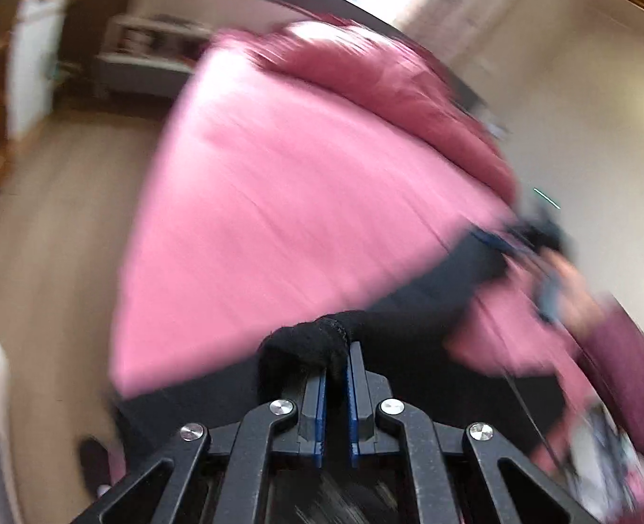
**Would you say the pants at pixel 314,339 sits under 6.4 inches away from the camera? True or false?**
true

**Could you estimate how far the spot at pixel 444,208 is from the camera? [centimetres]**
~73.8 centimetres

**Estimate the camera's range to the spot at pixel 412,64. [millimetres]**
~1090 millimetres

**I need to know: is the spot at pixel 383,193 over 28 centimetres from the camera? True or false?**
true

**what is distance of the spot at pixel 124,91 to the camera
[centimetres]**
~116.4 centimetres

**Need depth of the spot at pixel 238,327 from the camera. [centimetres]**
~26.5 centimetres

